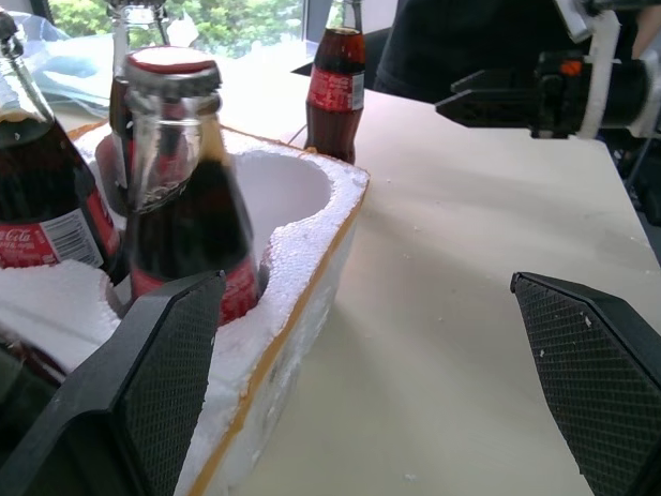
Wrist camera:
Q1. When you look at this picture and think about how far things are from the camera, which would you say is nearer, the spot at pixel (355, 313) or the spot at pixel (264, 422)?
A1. The spot at pixel (264, 422)

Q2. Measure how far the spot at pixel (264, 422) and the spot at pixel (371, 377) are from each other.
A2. 7.6 cm

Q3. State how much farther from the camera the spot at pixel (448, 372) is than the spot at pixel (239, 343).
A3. 11.0 cm

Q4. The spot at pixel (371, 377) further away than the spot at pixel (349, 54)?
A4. Nope

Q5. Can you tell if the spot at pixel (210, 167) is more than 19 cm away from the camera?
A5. Nope

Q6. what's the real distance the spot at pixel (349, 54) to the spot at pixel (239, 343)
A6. 29.2 cm

